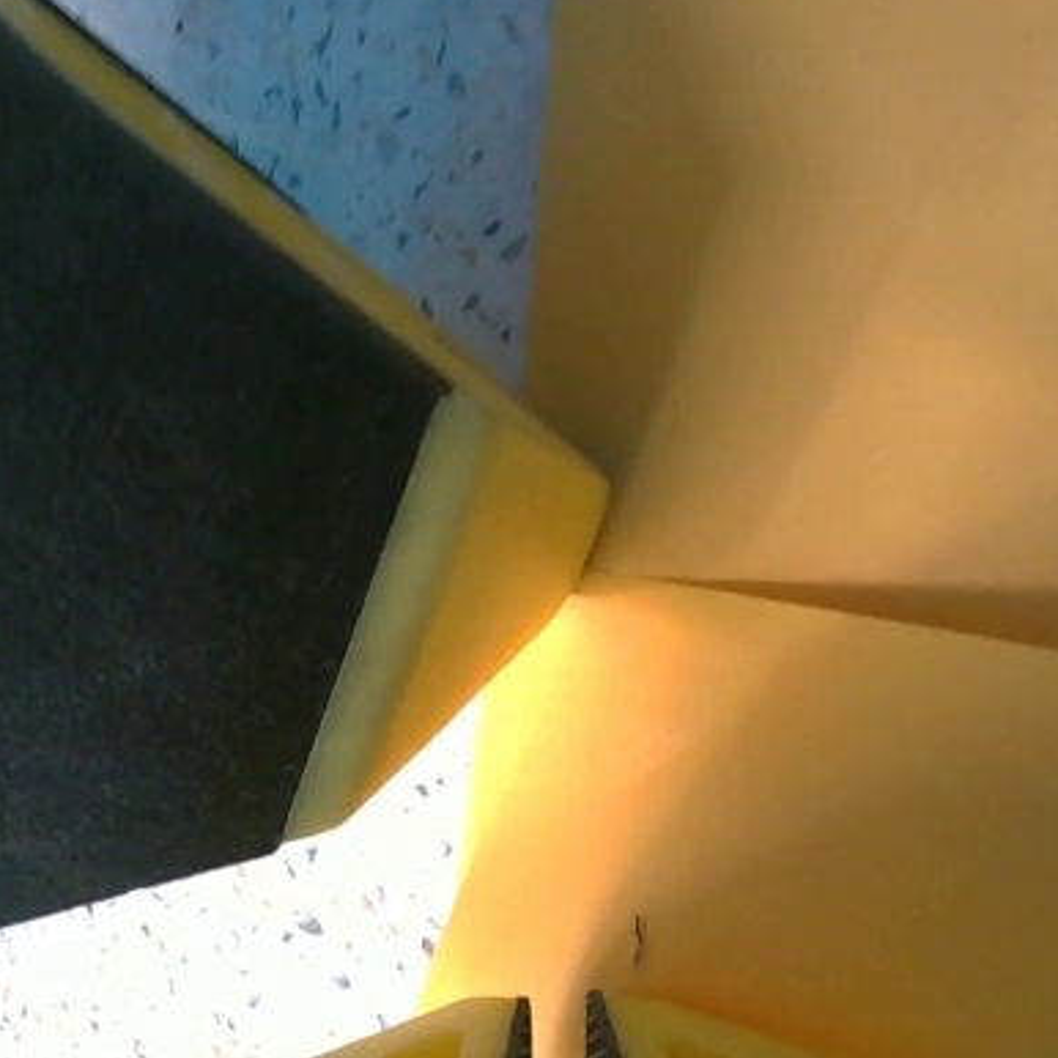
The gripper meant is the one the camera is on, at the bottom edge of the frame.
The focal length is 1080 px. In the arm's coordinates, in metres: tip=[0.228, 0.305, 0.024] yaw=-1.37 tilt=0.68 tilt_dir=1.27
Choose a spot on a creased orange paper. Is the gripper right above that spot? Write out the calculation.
Creased orange paper: pixel (982, 313)
Spot straight below the gripper: (640, 991)
Offset right in the image ~ 0.029 m
Offset up in the image ~ 0.061 m
Image right, in the arm's axes = (cos(yaw), sin(yaw)) = (cos(-1.37), sin(-1.37)) = (0.199, -0.980)
Image up, in the arm's axes = (-sin(yaw), cos(yaw)) = (0.980, 0.199)
Move = offset right * image right + offset up * image up = 0.029 * (0.199, -0.980) + 0.061 * (0.980, 0.199) = (0.066, -0.016) m
Goal = tip + move = (0.228, 0.305) + (0.066, -0.016) = (0.294, 0.289) m
Length of the move = sqrt(0.066**2 + (-0.016)**2) = 0.068 m
Lined up (within 0.02 m)? 0.068 >= 0.02, so no
